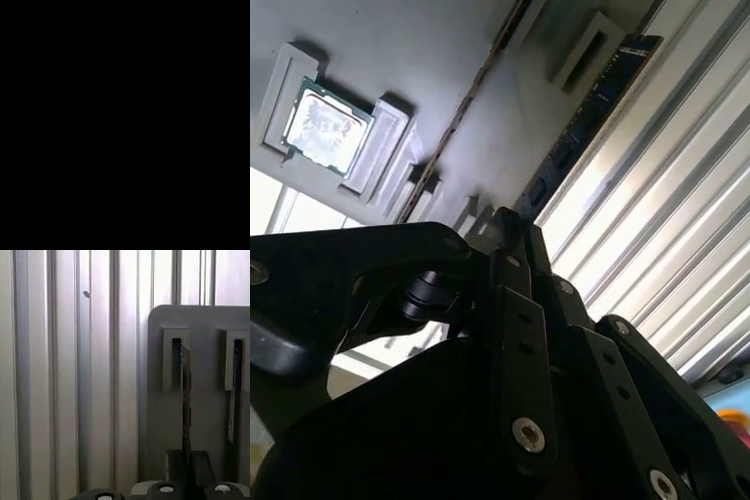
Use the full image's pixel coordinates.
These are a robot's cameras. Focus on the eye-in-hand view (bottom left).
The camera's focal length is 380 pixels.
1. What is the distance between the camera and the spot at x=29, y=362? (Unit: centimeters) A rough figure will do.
25
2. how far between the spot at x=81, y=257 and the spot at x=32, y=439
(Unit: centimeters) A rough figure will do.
12
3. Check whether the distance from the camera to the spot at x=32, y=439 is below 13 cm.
No.
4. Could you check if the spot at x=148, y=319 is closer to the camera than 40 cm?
Yes.
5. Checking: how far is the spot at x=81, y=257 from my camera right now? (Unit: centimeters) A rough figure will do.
24
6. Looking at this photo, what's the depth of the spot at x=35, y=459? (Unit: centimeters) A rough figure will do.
26
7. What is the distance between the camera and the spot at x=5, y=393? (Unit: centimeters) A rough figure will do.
26
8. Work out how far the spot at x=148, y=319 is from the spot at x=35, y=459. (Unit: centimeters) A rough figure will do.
12
